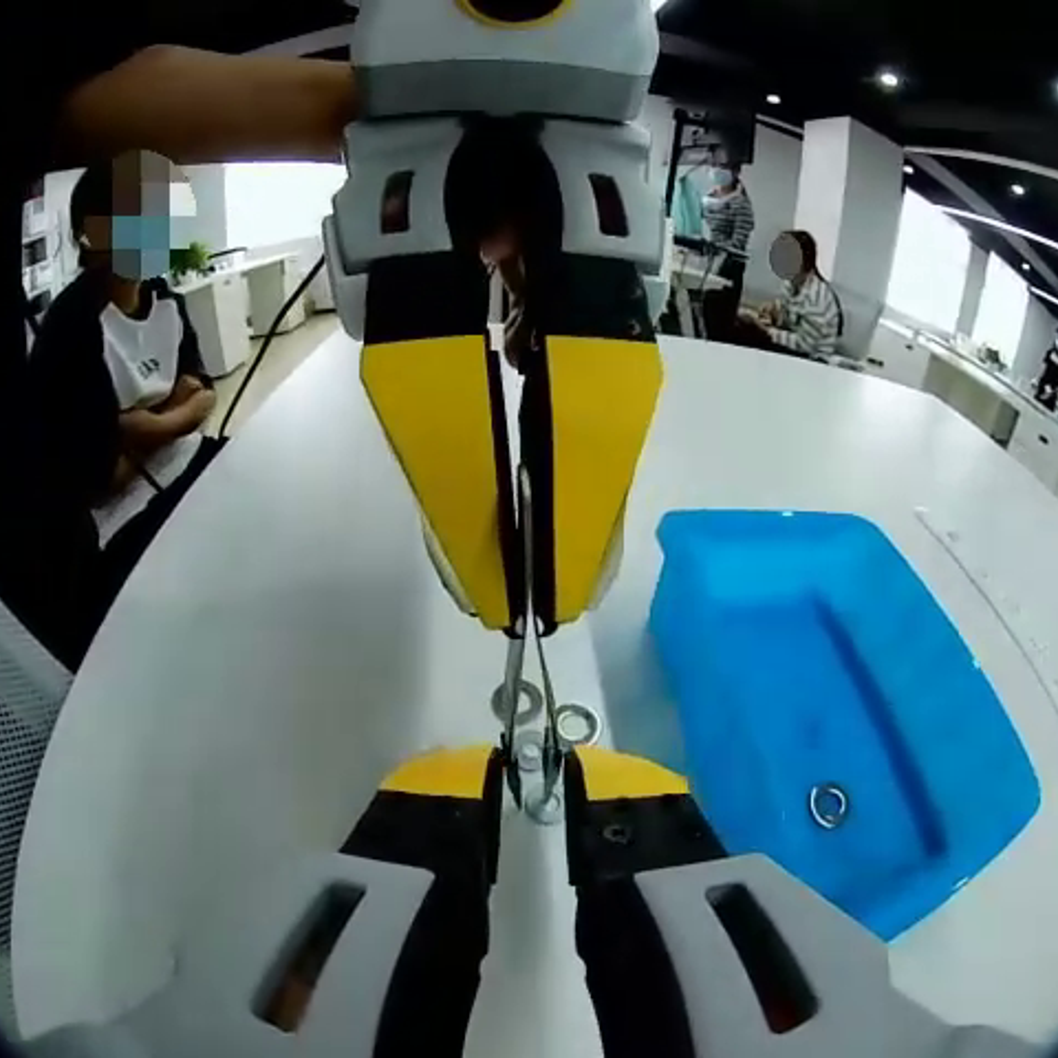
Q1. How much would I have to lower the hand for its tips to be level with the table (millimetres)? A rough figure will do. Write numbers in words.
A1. Twenty-seven millimetres.

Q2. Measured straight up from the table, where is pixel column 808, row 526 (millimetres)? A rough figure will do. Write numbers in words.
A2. Forty-seven millimetres.

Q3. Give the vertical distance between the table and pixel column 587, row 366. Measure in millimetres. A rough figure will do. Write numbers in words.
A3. One hundred thirty millimetres.

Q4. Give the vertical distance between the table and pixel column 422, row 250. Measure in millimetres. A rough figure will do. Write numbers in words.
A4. One hundred forty-eight millimetres.

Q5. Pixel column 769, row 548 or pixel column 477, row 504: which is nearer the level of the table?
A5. Pixel column 769, row 548.

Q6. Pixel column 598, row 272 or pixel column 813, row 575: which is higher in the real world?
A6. Pixel column 598, row 272.

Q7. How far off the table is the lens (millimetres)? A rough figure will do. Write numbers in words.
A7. One hundred fifty-three millimetres.

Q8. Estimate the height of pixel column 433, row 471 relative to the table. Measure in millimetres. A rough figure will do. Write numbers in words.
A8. One hundred eighteen millimetres.

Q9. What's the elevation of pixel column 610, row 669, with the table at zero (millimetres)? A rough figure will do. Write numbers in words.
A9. Zero millimetres.

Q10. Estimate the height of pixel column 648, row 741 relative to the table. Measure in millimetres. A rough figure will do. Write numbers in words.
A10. Zero millimetres.

